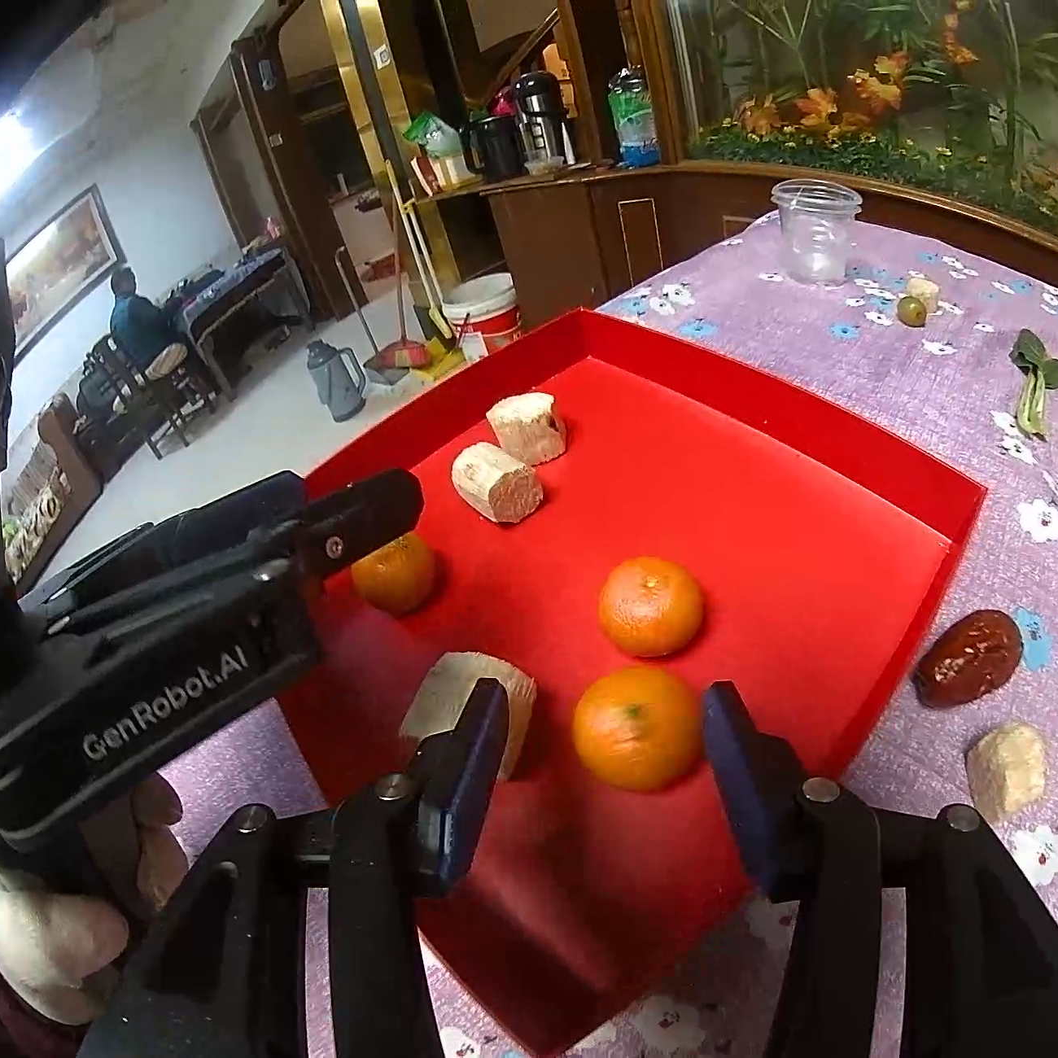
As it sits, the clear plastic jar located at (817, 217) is 0.08 m tall.
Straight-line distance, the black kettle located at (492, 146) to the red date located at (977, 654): 1.70 m.
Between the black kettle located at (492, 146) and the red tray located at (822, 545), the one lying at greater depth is the black kettle.
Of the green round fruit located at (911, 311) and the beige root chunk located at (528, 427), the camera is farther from the green round fruit.
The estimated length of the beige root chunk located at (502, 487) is 0.04 m.
